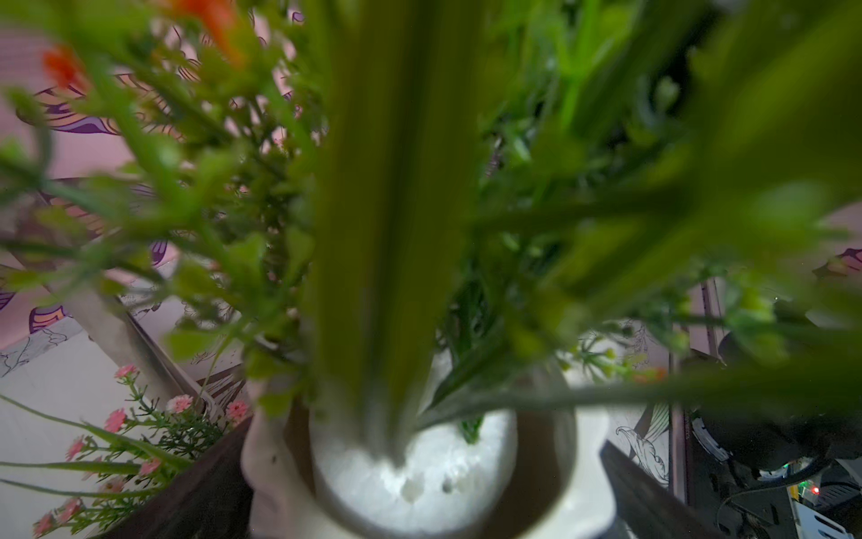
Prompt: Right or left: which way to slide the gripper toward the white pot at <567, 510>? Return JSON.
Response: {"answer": "right"}

